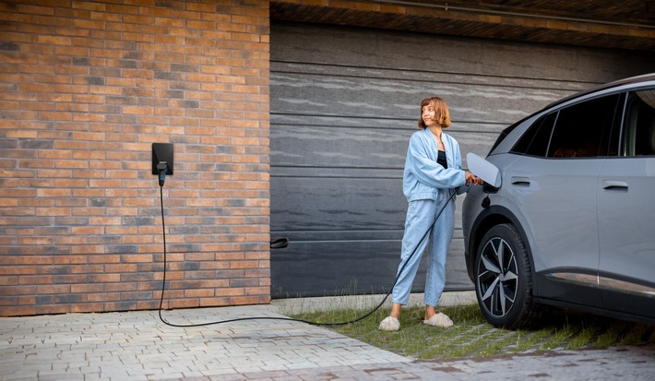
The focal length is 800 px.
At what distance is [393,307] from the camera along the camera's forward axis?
6.26m

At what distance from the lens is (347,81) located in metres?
8.58

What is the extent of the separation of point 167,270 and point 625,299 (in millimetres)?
4152

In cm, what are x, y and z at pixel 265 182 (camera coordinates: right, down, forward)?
(-59, -8, 761)

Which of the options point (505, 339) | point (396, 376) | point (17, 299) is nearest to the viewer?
point (396, 376)

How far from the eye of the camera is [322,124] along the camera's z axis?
8.45 metres

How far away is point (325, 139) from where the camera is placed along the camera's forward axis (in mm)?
8445

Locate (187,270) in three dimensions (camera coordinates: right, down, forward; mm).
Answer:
(-1284, 737, 7379)

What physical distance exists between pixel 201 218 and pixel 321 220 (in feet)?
4.81

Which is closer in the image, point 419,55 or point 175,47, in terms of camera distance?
point 175,47

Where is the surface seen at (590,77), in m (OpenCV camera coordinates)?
(3.15, -1.35, 9.62)

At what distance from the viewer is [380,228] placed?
8617 mm

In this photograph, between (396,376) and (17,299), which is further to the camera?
(17,299)

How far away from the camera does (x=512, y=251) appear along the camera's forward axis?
5867 mm

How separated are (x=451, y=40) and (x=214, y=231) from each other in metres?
3.57

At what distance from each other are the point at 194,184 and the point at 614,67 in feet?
17.8

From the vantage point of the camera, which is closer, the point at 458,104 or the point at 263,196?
the point at 263,196

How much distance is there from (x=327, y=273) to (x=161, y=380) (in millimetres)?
4140

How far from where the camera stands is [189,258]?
24.2ft

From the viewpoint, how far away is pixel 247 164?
754 cm

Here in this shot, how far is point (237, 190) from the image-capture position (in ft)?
24.6

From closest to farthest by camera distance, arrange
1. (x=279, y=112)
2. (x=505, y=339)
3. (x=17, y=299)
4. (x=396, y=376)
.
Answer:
(x=396, y=376), (x=505, y=339), (x=17, y=299), (x=279, y=112)

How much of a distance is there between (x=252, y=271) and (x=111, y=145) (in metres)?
1.74
